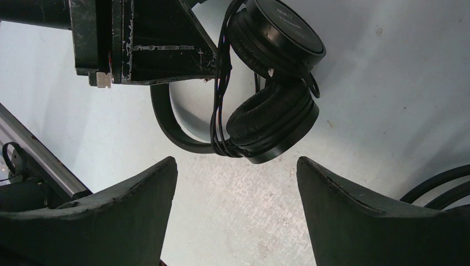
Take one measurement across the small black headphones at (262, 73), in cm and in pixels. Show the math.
Real size ≈ 15.3 cm
Edges: (190, 151), (308, 25)
Apparent size = √((308 − 190)² + (151 − 25)²) = 173 px
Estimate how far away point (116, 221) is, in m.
0.076
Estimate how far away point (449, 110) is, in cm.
16.6
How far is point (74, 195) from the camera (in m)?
0.356
